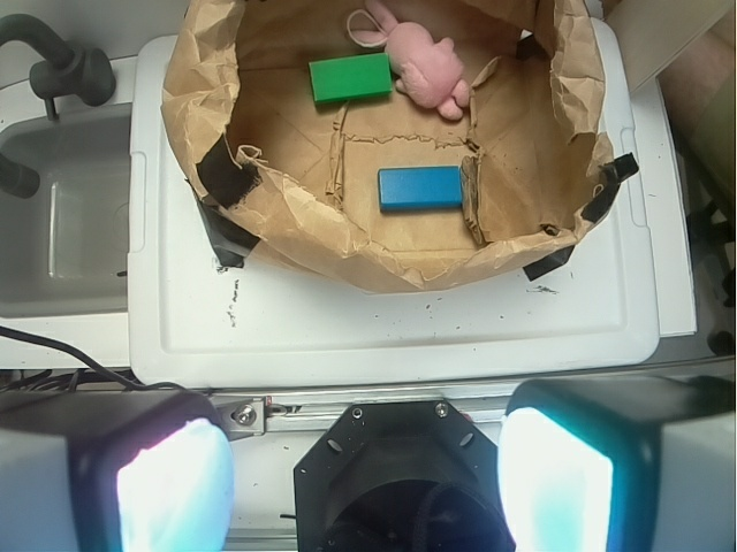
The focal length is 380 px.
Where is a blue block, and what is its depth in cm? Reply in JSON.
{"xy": [419, 188], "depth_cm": 28.5}
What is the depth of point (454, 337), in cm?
28.7
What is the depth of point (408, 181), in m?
0.285
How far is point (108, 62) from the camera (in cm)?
31.1
